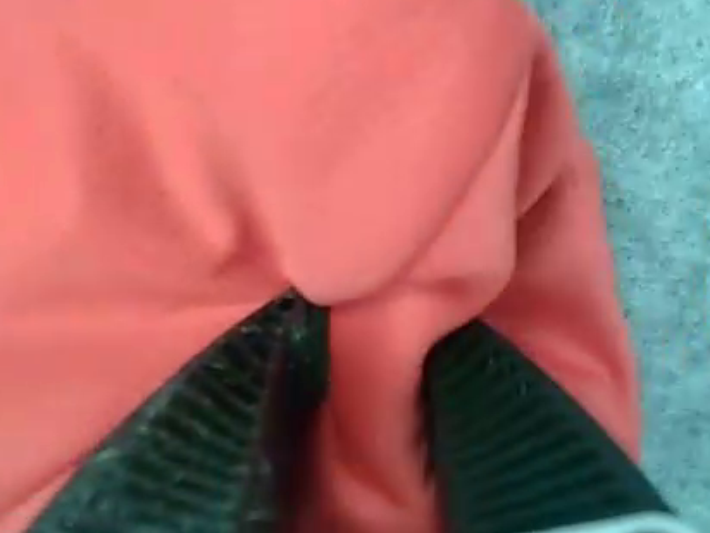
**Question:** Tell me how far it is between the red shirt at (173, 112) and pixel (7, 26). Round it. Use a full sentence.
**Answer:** The straight-line distance between the red shirt at (173, 112) and pixel (7, 26) is 3 cm.

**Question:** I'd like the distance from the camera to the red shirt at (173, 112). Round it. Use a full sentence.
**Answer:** The estimated depth of the red shirt at (173, 112) from the camera is 13 cm.

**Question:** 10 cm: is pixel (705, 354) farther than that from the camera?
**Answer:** yes

